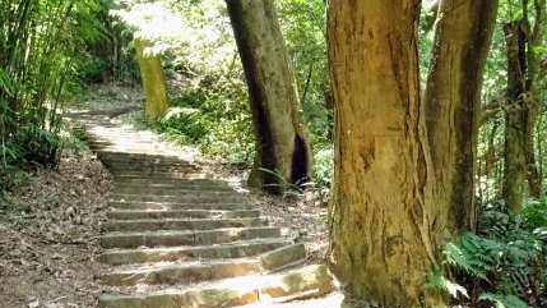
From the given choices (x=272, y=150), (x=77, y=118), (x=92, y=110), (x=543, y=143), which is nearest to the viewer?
(x=272, y=150)

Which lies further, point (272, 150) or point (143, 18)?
point (143, 18)

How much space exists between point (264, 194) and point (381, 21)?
3.14 meters

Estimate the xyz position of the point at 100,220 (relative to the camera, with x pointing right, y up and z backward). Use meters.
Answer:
(-1.39, -0.53, -3.89)

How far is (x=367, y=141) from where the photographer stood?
282cm

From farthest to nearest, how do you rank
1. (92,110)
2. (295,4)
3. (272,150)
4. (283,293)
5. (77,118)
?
(92,110) → (77,118) → (295,4) → (272,150) → (283,293)

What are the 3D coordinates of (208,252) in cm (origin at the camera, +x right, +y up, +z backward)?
(-47, -71, -347)

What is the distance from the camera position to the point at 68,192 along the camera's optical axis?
4.37m

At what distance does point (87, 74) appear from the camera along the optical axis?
14.5 meters

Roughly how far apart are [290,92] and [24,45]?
273 cm

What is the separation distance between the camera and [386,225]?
115 inches

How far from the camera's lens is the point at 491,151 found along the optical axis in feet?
15.6

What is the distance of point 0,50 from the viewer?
3.48 meters

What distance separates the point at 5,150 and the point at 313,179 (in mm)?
3086

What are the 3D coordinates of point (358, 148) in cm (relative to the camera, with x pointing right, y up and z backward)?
(53, 3, -287)

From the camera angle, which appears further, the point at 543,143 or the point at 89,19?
the point at 543,143

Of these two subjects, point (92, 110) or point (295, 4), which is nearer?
point (295, 4)

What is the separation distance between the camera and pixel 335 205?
125 inches

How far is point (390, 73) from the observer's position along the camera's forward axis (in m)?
2.65

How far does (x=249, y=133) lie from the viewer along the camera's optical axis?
7070 mm

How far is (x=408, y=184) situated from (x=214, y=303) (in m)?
1.38

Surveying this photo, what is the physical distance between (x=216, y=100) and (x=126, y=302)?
529 cm

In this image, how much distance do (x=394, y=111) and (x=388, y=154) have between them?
265 millimetres
